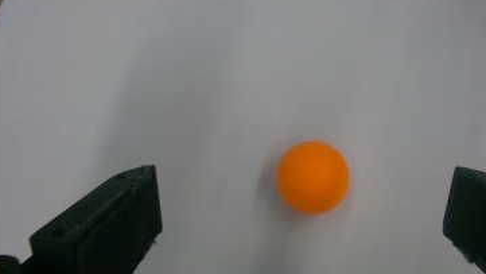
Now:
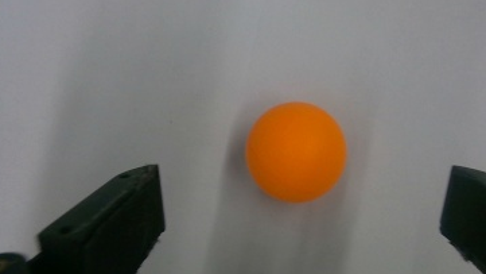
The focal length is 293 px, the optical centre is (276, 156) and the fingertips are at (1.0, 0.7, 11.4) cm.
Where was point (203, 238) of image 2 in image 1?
[235, 243]
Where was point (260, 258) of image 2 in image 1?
[280, 260]
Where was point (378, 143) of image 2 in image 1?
[380, 172]
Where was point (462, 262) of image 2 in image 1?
[466, 264]
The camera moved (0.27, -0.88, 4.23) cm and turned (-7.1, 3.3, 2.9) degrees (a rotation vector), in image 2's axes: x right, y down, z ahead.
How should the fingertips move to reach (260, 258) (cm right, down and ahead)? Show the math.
Same point in image 1: (280, 260)
Lens distortion: small
Without the rotation = (280, 260) rotated by (7.1, -3.3, -2.9) degrees = (267, 221)
Parallax in y = 221 - 258 = -37 px
Pixels from centre = 221 - 156 = 65 px
Depth = (focal length × move down - pixels from centre × move ahead) / parallax = (293 × (-0.88) - 65 × 4.23) / (-37) = (-257.84 - 274.95) / (-37) = -532.79 / (-37) = 14.4 cm
Right of the camera = (x - centre x) × depth / focal length = (260 - 276) × 14.4 / 293 = -0.8 cm
Down from the camera = (y - centre y) × depth / focal length = (258 - 156) × 14.4 / 293 = 5.0 cm
Offset = (right, down, depth) - fingertips = (-0.8, 5.0, 14.4) - (1.0, 0.7, 11.4) = (-1.8, 4.3, 3.0) cm
Would closing now pinch that exact spot? no
